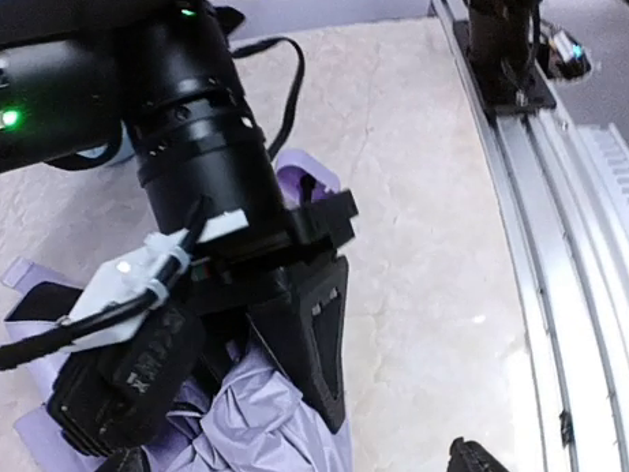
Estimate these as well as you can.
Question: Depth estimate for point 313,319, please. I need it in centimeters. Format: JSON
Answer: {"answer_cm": 19.0}

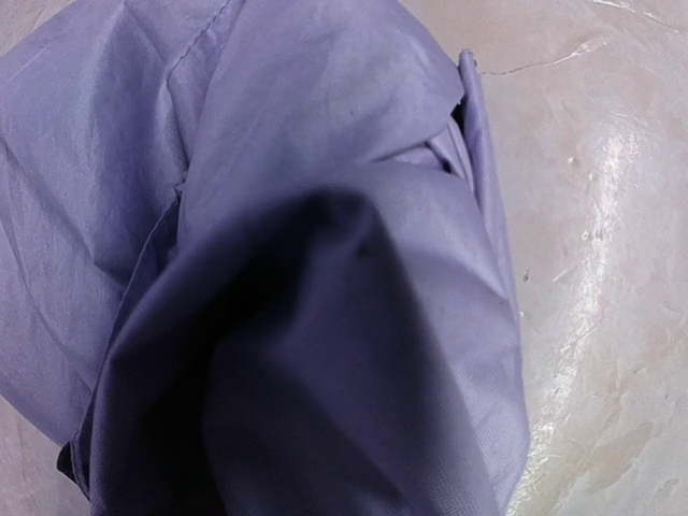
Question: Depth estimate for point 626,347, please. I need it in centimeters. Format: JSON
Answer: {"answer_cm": 8.8}

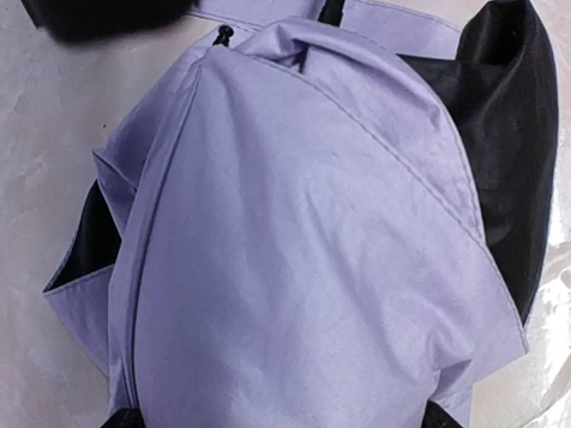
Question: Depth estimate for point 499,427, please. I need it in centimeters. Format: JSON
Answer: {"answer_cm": 9.8}

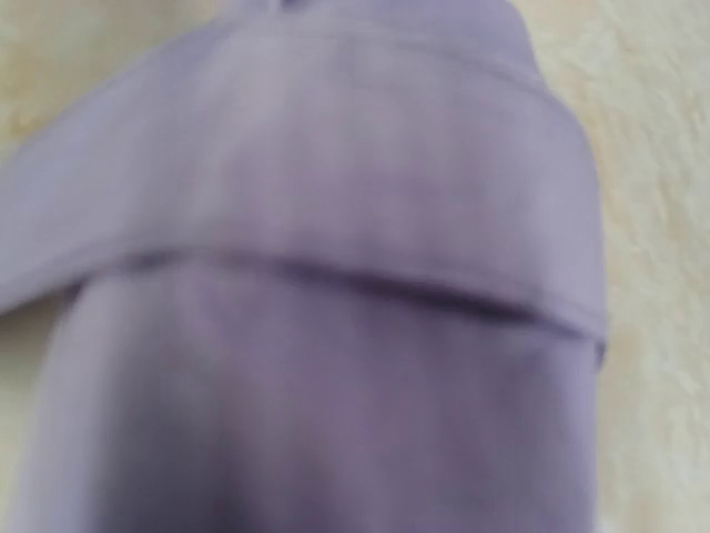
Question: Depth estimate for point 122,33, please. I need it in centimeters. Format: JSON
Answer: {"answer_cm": 12.8}

